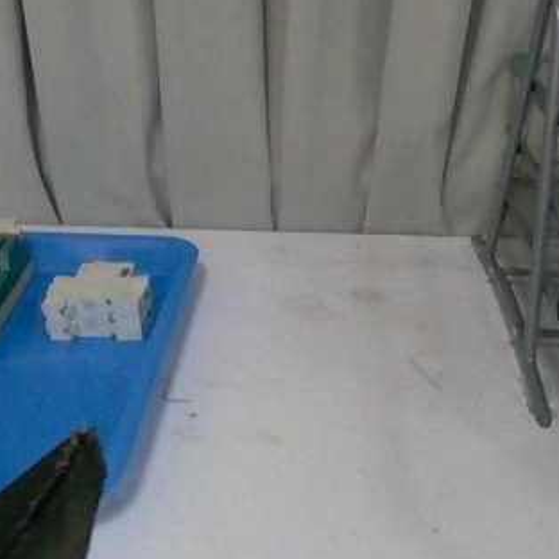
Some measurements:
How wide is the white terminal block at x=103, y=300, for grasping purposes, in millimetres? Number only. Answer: 79
